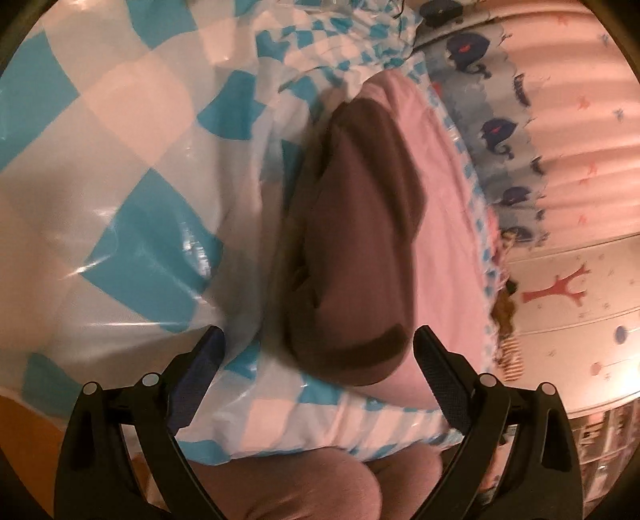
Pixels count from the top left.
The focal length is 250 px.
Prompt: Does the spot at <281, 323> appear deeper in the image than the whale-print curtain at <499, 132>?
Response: no

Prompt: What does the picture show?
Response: A two-jawed gripper faces a bundle of pinkish-mauve fabric on a shiny blue-and-white checked surface, with a sea-themed curtain behind.

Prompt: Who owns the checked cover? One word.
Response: Unknown

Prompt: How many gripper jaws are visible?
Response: Two jaws

